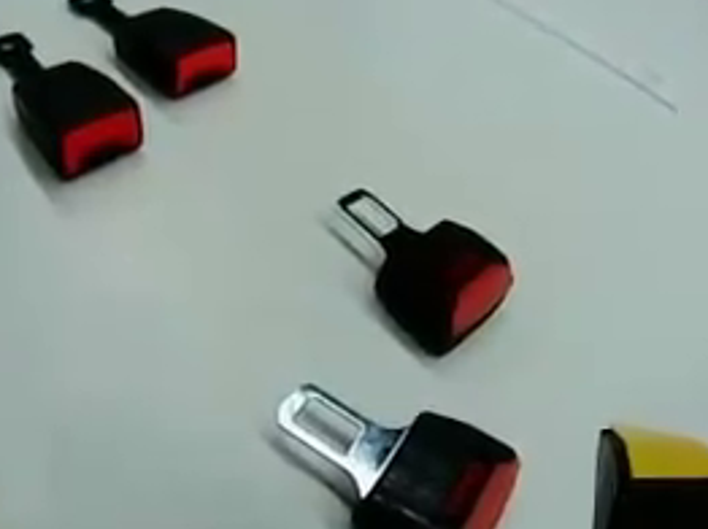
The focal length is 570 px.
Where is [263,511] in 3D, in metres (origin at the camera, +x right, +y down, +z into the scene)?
(-0.031, 0.094, 0.201)

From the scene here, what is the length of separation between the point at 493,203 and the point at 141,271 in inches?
8.49

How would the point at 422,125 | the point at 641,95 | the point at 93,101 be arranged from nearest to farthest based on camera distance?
the point at 93,101 < the point at 422,125 < the point at 641,95

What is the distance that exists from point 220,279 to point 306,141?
12.1 centimetres

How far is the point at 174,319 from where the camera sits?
0.799 ft

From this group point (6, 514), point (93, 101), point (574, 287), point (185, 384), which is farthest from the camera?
point (574, 287)

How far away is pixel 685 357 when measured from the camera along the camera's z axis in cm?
31.0

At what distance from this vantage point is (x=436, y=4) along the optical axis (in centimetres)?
55.5

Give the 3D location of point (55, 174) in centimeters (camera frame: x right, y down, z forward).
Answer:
(-16.0, -4.7, 27.7)

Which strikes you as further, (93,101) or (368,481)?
(93,101)

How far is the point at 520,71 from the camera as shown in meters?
0.496

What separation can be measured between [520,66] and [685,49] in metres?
0.405

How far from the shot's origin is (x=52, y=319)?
0.225m

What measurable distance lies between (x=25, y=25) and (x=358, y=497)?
1.313ft

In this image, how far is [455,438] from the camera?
0.691 ft

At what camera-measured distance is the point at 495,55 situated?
1.662 ft

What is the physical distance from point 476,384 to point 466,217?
0.114m

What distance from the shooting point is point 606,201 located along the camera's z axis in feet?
1.290

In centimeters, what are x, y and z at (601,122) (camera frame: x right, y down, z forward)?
(22.6, -12.0, 47.2)

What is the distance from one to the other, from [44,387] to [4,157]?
0.149m

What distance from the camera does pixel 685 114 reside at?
554mm

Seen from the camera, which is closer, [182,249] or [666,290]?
[182,249]

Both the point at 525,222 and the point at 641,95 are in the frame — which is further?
the point at 641,95
